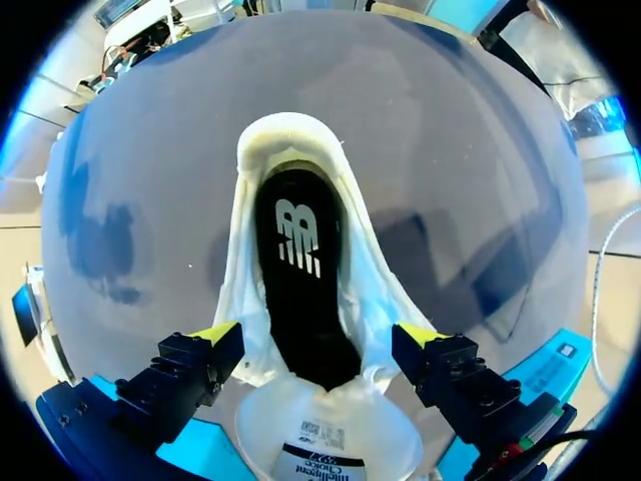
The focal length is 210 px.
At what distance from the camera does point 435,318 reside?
20.1 centimetres

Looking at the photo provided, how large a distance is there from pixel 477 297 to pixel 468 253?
0.06 m

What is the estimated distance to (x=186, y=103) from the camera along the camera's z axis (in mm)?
183

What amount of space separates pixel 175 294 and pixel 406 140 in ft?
0.99

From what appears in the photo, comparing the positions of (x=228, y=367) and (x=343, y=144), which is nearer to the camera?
(x=228, y=367)

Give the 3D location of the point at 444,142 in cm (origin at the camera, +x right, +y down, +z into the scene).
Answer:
(14.4, -11.8, 19.3)

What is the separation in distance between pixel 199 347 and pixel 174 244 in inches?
6.83

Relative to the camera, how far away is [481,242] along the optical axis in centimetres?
19.9

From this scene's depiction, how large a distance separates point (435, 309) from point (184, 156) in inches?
12.78

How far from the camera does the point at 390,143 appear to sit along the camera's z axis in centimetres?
19.2

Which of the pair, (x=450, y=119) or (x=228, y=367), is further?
(x=450, y=119)

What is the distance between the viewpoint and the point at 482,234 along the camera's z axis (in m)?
0.20

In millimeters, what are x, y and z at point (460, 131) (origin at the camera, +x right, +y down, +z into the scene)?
(175, -141, 192)

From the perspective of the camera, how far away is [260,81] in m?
0.18

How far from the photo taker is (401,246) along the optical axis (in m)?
0.20

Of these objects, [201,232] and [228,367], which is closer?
[228,367]

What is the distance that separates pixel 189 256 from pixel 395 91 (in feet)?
0.97

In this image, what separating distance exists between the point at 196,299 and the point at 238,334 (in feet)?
0.44

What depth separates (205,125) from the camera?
186 mm

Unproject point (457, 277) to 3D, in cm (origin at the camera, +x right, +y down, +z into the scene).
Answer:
(15.5, 3.6, 20.0)

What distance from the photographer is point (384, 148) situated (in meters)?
0.19
